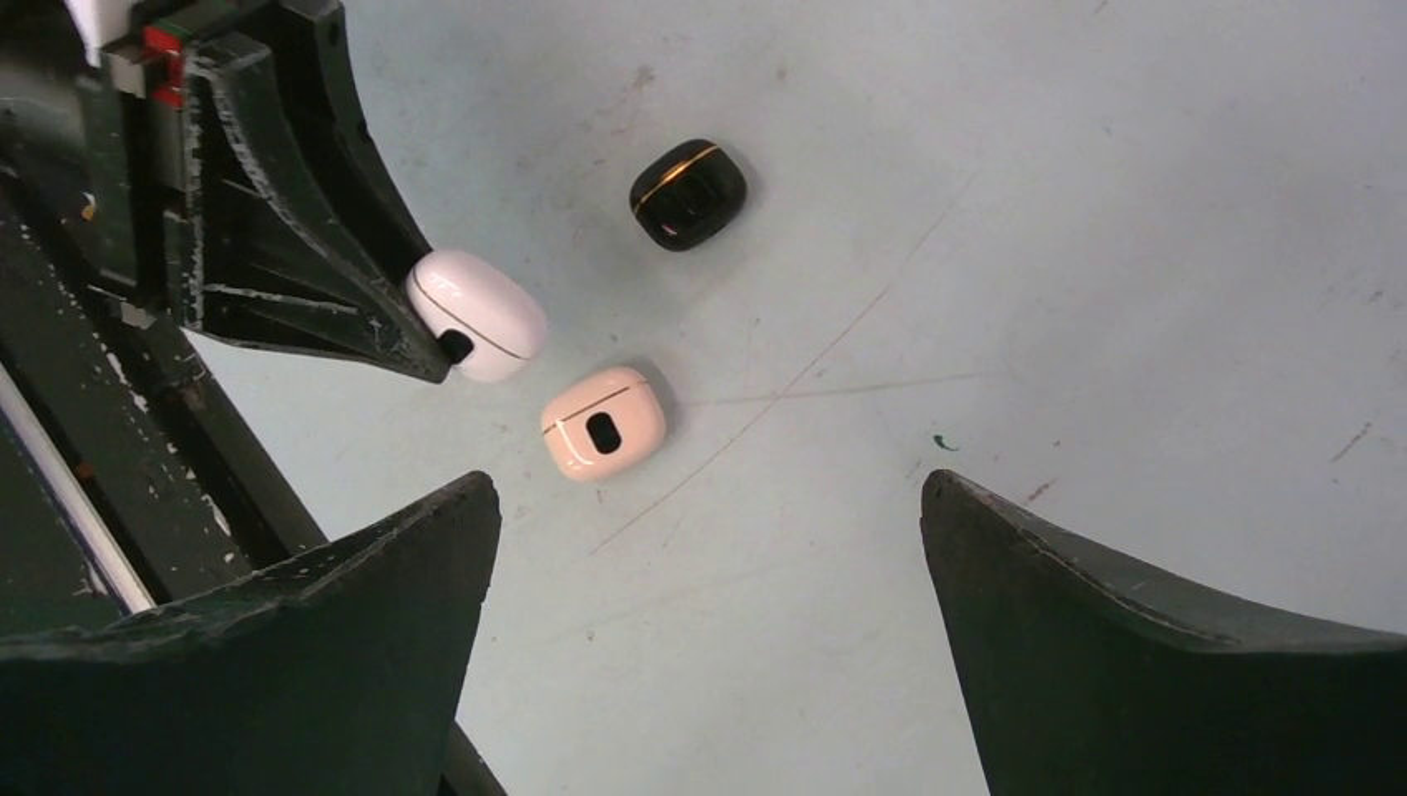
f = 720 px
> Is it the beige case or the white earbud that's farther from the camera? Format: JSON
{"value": "beige case"}
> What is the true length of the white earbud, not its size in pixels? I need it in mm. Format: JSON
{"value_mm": 50}
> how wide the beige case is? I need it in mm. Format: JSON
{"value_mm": 53}
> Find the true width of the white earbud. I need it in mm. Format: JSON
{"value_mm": 34}
